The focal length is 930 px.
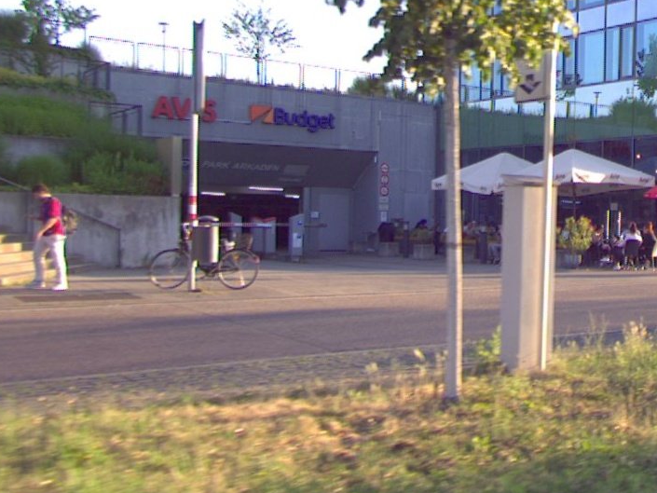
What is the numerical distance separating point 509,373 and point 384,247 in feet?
80.4

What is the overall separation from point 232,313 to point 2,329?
2869 mm

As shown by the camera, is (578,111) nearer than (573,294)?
No

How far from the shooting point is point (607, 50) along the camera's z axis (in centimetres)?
2831

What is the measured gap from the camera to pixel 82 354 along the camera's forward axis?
10410 millimetres

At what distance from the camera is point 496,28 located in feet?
22.2

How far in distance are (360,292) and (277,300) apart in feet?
6.40

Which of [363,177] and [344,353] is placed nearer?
[344,353]

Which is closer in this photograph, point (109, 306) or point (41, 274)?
point (109, 306)

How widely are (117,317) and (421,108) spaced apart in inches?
977

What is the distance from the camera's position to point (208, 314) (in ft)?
44.6

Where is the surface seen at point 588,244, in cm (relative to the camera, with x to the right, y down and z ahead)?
(676, -4, 2349)

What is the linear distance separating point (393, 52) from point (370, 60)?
0.18 m

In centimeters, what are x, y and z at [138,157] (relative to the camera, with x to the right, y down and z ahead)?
(-441, -209, 2394)

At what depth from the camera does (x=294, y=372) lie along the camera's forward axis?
8948 millimetres

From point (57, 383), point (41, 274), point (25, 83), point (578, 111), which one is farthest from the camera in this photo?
point (578, 111)

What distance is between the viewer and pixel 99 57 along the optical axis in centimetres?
3166

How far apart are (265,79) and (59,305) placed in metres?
20.2

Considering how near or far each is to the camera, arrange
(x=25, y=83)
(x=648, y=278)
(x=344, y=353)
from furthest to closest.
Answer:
(x=25, y=83), (x=648, y=278), (x=344, y=353)

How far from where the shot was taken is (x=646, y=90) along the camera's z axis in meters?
26.6

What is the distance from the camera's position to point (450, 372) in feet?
25.2

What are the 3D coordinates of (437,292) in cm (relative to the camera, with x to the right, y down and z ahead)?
(201, 81, 1700)

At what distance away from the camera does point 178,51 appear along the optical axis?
32352mm
